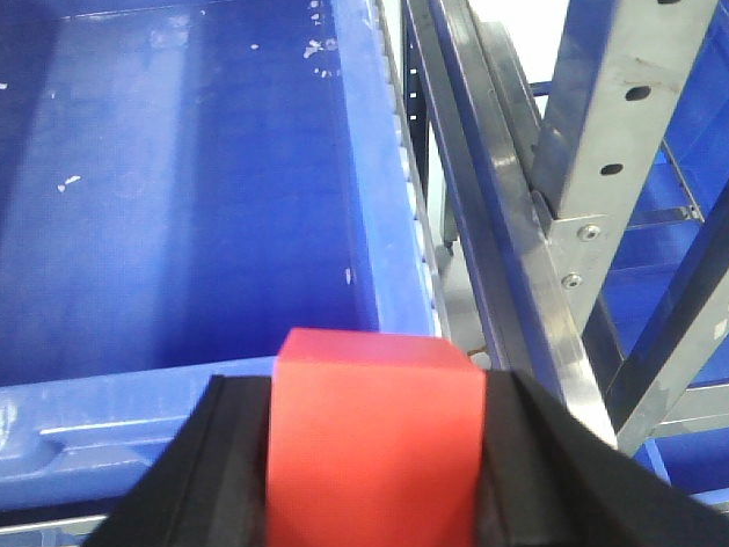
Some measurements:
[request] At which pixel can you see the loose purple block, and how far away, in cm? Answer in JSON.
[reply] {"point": null, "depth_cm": null}
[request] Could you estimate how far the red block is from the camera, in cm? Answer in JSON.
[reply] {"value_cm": 9.1}
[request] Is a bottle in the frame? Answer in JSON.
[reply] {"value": false}
